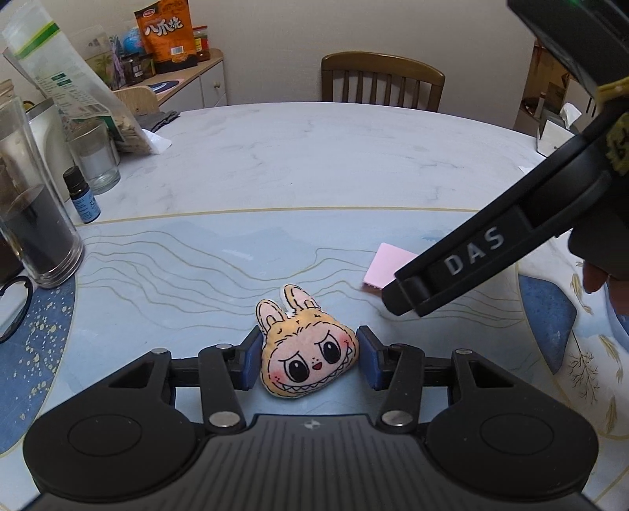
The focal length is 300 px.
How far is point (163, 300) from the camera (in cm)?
18.5
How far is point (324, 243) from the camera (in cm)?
22.5
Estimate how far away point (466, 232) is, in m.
0.084
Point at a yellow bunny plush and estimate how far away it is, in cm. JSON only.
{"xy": [309, 348], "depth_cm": 13.2}
